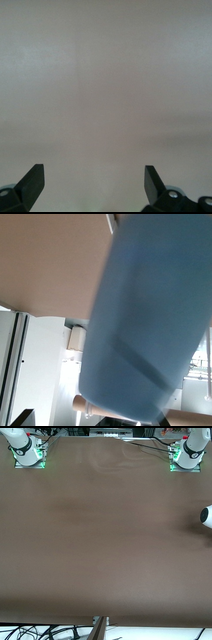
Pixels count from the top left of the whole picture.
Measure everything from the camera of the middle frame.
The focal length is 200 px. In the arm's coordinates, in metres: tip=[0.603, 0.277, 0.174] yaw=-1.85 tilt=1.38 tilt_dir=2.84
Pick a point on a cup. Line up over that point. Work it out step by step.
Cup: at (156, 315)
Spot straight below the gripper: (118, 226)
Gap right in the image ≈ 0.026 m
Gap up in the image ≈ 0.077 m (as if seen from straight overhead; perspective puts the point's pixel below the landing spot)
Image right, in the arm's axes = (cos(yaw), sin(yaw)) = (cos(-1.85), sin(-1.85)) = (-0.276, -0.961)
Image up, in the arm's axes = (-sin(yaw), cos(yaw)) = (0.961, -0.276)
Move = gap right × image right + gap up × image up = 0.026 × (-0.276, -0.961) + 0.077 × (0.961, -0.276) = (0.067, -0.046) m
New position = tip + move = (0.603, 0.277) + (0.067, -0.046) = (0.670, 0.231) m
Length of the move = √(0.067² + (-0.046)²) = 0.081 m
Already lined up (within 0.02 m)? 0.081 ≥ 0.02, so no
